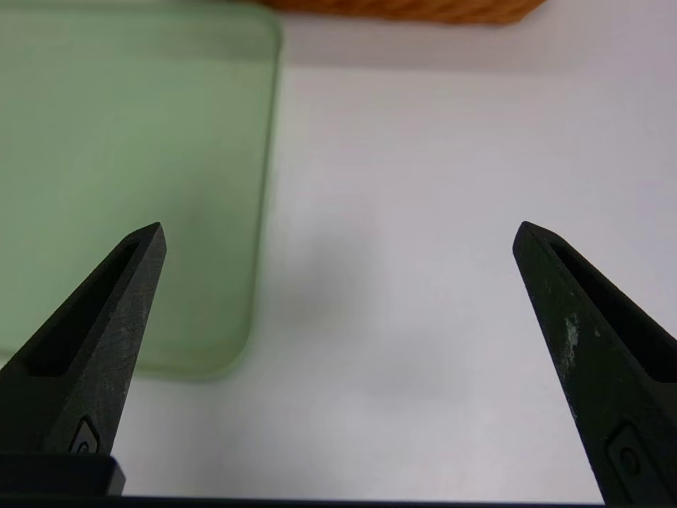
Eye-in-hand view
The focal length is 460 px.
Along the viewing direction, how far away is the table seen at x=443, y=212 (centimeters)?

30.9 cm

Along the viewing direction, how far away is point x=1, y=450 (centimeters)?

5.5 cm

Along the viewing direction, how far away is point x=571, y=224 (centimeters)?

31.0 cm

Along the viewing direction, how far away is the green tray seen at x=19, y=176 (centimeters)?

30.2 cm

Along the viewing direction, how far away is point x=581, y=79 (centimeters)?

33.9 cm

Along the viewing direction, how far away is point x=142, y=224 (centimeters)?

29.7 cm

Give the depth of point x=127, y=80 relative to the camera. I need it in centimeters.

32.5 cm

